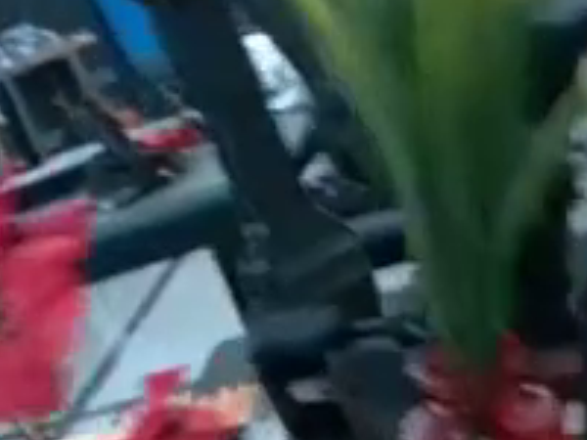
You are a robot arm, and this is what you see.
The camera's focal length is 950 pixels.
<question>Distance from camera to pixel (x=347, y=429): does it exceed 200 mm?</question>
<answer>Yes.</answer>
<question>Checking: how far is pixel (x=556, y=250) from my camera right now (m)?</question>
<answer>0.31 m.</answer>
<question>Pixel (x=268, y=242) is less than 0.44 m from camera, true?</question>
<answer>No.</answer>
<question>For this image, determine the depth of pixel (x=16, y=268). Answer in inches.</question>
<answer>7 in.</answer>
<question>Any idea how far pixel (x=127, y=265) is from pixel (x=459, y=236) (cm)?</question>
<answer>79 cm.</answer>
